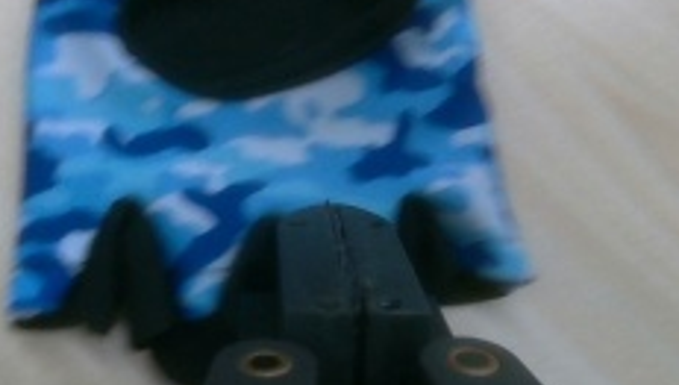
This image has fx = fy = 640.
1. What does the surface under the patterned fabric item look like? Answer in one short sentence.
It is a plain, pale cream surface.
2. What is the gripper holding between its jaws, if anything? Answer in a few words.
Nothing that can be seen
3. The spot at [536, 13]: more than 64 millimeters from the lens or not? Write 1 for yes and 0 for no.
1
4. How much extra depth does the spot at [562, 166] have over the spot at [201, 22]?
26 millimeters
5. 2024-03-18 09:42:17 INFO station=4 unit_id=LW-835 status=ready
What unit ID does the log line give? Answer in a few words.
LW-835
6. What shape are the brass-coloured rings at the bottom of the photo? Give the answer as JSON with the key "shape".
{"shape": "round"}
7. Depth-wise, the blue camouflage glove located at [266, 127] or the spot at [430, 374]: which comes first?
The spot at [430, 374]
